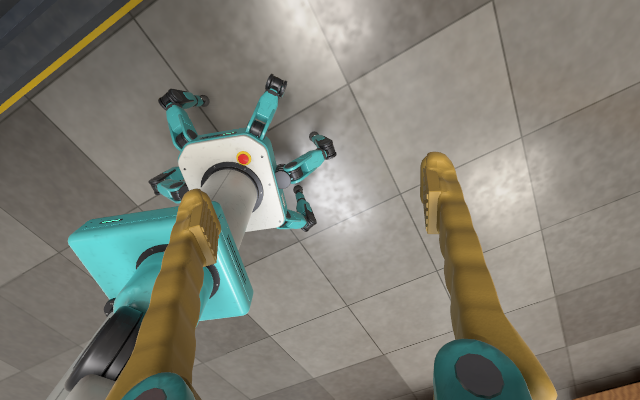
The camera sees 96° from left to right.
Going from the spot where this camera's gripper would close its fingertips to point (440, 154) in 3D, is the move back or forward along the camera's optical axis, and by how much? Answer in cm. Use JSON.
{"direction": "back", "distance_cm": 2.2}

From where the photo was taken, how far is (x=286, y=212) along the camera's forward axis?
107.3 centimetres

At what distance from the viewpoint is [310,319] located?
1908 mm

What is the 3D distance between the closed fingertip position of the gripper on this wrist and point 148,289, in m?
0.45

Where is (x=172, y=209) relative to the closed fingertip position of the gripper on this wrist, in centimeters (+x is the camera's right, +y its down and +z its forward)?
(-29.1, 2.3, 39.4)

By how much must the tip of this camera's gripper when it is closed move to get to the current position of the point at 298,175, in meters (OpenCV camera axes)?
(-0.071, -0.080, 0.802)

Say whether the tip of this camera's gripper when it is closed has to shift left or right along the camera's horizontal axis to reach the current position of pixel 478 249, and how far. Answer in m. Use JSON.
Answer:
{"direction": "right", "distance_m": 0.057}

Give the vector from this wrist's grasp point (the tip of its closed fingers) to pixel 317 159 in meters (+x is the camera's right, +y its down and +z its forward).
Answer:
(-0.006, -0.141, 0.850)

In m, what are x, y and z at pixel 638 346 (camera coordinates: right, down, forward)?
(2.359, 1.085, 2.123)

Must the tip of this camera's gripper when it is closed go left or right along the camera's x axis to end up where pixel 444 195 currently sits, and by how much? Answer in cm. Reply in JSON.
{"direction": "right", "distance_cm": 6.0}

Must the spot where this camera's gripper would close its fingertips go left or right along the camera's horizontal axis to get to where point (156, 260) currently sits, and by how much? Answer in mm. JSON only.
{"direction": "left", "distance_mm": 296}

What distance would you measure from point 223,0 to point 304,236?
3.618 ft

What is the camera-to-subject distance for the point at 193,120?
4.131 feet

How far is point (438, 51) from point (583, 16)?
1.797ft

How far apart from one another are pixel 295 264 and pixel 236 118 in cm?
87.2

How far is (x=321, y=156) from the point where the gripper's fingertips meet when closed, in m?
0.87

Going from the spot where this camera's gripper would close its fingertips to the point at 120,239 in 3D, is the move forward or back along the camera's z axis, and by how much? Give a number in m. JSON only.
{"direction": "forward", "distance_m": 0.365}

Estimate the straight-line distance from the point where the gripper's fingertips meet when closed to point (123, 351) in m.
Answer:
0.40

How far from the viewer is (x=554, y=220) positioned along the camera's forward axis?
5.105ft

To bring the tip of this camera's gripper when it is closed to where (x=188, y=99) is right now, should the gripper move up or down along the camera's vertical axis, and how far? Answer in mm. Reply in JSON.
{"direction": "up", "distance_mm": 357}
